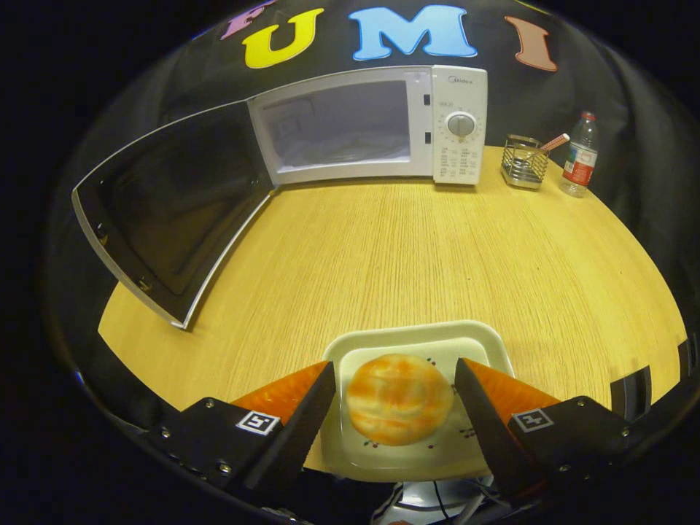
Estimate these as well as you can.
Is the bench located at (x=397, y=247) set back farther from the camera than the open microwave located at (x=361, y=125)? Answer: no
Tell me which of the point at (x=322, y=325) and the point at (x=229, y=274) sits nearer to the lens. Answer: point at (x=322, y=325)
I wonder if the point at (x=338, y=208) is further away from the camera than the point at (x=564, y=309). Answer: yes
